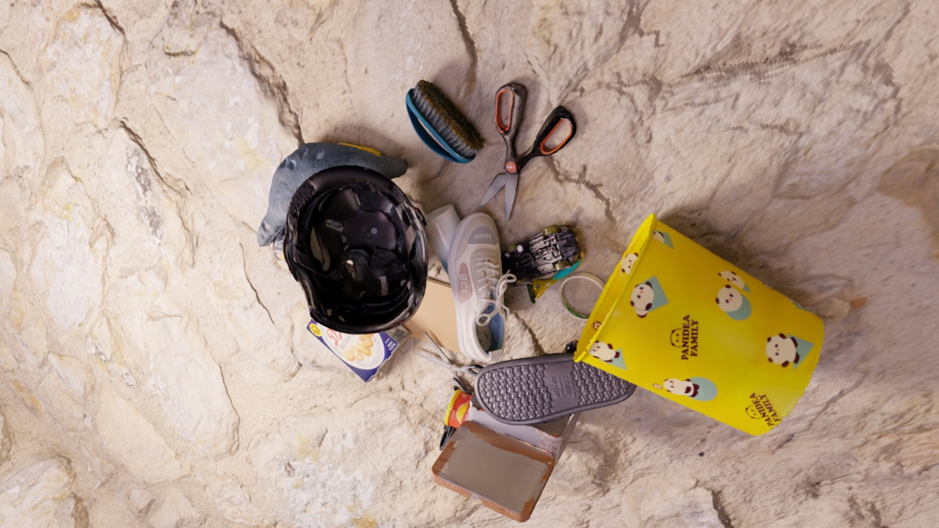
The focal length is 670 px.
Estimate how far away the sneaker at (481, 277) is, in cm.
107.2
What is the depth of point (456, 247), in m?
1.107
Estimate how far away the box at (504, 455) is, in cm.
114.7
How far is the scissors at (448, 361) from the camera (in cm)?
130.3
